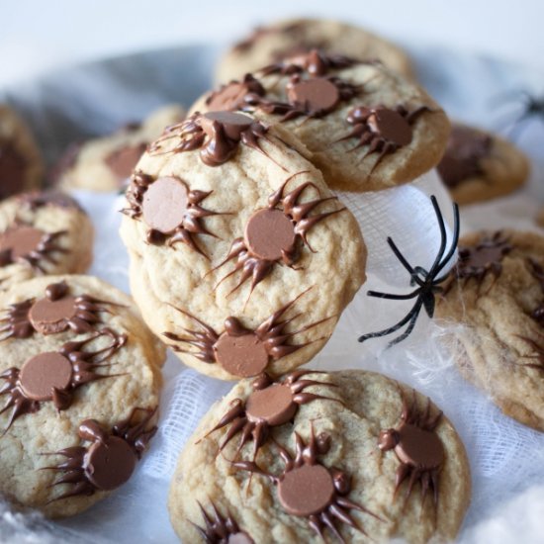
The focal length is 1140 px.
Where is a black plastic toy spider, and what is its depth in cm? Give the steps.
Location: (420, 279)
Edge pixels: (389, 346), (456, 204)
Size in the image = sqrt((456 - 389)^2 + (346 - 204)^2) = 157 px
True size: about 4.5 cm
Distance from the camera = focal length * true size / size in the image = 1140 * 4.5 / 157 = 32.7 cm
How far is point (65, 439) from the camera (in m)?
0.322
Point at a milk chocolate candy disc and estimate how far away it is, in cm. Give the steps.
Location: (306, 490)
Edge pixels: (280, 501), (331, 478)
Size in the image = sqrt((331 - 280)^2 + (501 - 478)^2) = 56 px
True size: about 1.5 cm
Distance from the camera = focal length * true size / size in the image = 1140 * 1.5 / 56 = 30.5 cm
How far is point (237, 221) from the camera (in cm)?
32.1
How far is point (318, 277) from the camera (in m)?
0.313
